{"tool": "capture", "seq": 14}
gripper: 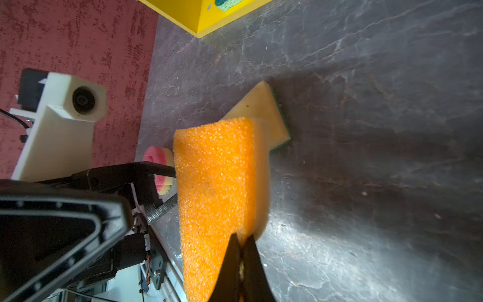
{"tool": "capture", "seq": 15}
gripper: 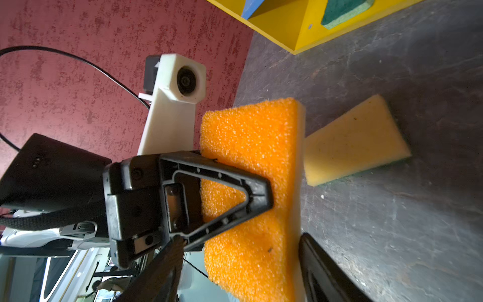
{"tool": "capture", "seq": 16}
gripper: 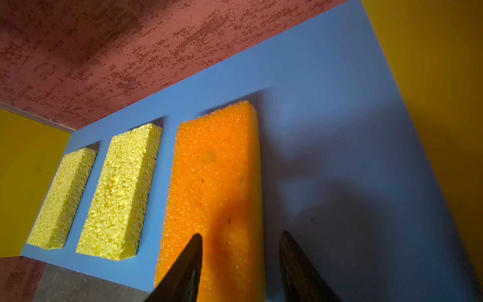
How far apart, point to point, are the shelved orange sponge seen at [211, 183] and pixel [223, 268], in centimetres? 4.5
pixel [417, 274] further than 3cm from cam Yes.
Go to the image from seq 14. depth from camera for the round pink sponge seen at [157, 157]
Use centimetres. 35.4
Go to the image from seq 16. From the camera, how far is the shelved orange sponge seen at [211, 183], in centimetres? 11.3
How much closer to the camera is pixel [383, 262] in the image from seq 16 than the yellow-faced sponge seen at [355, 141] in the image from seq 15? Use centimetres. 12.5
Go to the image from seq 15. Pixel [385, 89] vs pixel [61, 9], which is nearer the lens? pixel [385, 89]
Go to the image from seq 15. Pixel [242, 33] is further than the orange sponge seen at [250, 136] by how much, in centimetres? 59.9
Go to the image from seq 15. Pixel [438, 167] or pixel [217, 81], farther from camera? pixel [217, 81]
